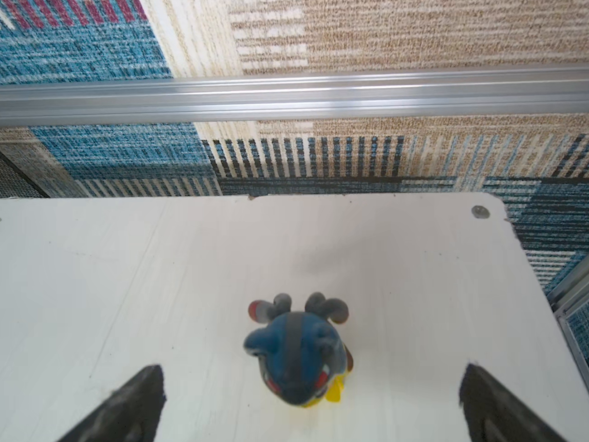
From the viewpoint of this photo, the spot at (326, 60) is 28.8cm away.
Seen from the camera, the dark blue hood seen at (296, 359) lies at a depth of 11.4cm.
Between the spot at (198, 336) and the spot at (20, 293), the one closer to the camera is the spot at (198, 336).
